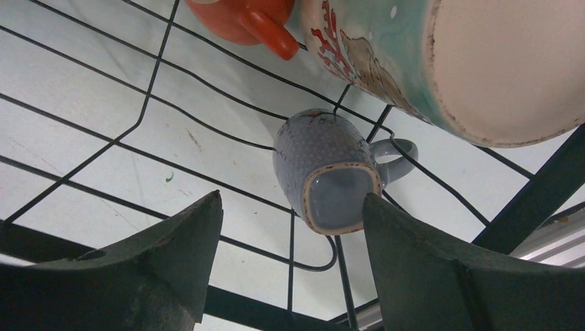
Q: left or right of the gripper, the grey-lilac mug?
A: Right
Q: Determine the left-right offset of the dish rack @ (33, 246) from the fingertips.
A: Left 10.8cm
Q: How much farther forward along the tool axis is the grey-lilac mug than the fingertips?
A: 1.2cm
